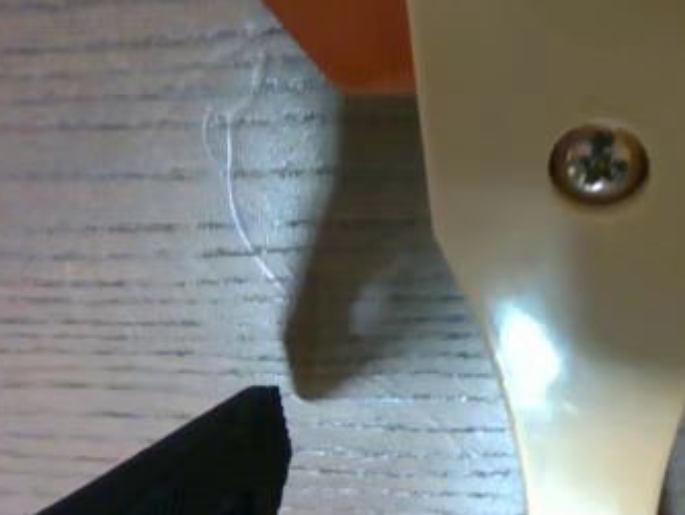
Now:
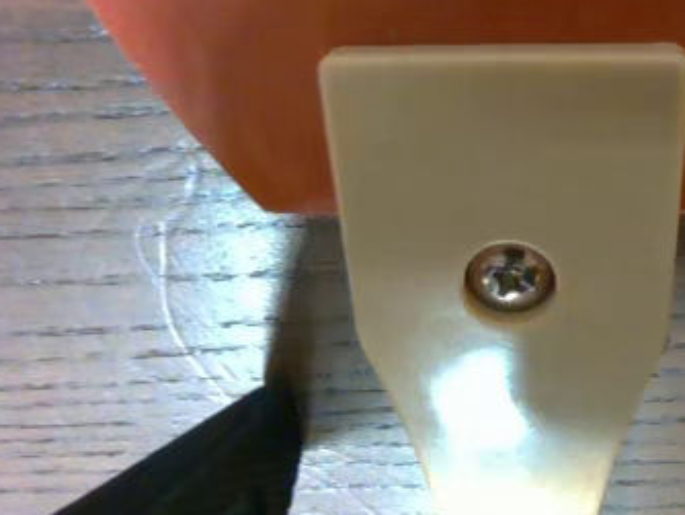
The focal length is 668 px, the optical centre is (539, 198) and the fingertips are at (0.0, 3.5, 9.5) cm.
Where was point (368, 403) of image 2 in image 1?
[432, 310]
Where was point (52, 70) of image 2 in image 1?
out of view
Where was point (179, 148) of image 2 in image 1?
[246, 32]
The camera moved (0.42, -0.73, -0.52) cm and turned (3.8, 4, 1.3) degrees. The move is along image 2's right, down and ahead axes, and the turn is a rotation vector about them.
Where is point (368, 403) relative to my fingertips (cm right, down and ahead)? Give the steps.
Match in image 1: (432, 310)
Lens distortion: small
Corrected for the turn = (432, 310) rotated by (-3.8, -4, -1.3) degrees = (385, 361)
Parallax in y = 361 - 403 = -42 px
Pixels from centre = 361 - 198 = 163 px
Depth = (focal length · move down - pixels from centre · move ahead) / parallax = (668 · (-0.73) - 163 · (-0.52)) / (-42) = (-487.64 - (-84.76)) / (-42) = -402.88 / (-42) = 9.6 cm
Right of the camera = (x - centre x) · depth / focal length = (368 - 539) · 9.6 / 668 = -2.5 cm
Down from the camera = (y - centre y) · depth / focal length = (403 - 198) · 9.6 / 668 = 2.9 cm
Offset = (right, down, depth) - fingertips = (-2.5, 2.9, 9.6) - (0.0, 3.5, 9.5) = (-2.5, -0.6, 0.1) cm
Between the fingers? maybe
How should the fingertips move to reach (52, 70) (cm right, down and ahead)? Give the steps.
Match in image 1: out of view, so can't triangulate
Depth by eye ≈ 7.7 cm
Right of the camera = (x - centre x) · depth / focal length = (52 - 539) · 7.7 / 668 = -5.6 cm
Down from the camera = (y - centre y) · depth / focal length = (70 - 198) · 7.7 / 668 = -1.5 cm
Offset = (right, down, depth) - fingertips = (-5.6, -1.5, 7.7) - (0.0, 3.5, 9.5) = (-5.6, -5.0, -1.8) cm
Between the fingers? no
